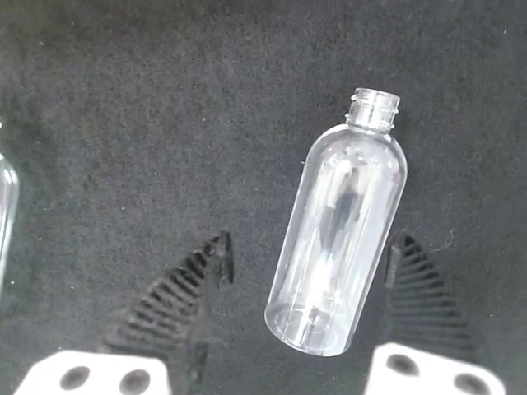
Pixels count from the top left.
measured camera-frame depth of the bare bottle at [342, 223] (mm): 146
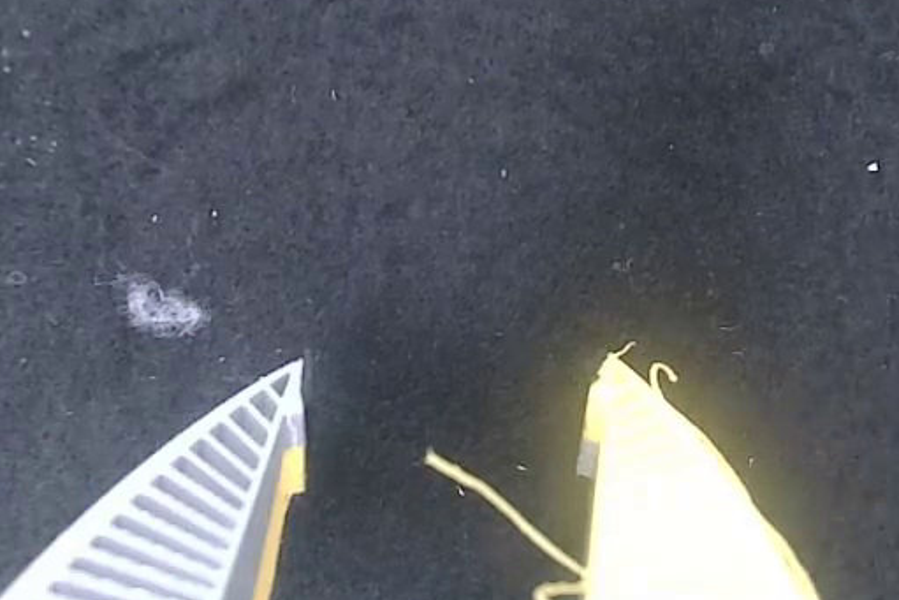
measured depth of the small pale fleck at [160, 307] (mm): 142
